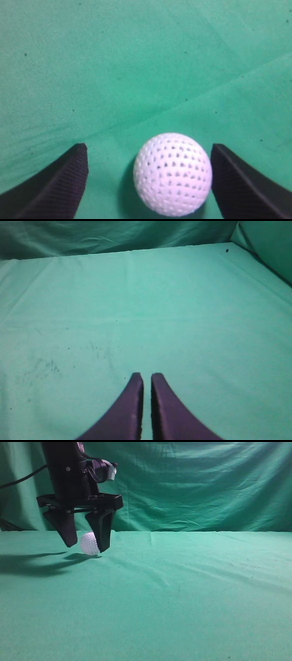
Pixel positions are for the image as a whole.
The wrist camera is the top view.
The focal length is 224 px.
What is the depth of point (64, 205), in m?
0.092
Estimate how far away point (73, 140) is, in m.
0.142
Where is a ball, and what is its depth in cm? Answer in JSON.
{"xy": [172, 174], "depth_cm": 9.9}
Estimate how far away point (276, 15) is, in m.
0.135
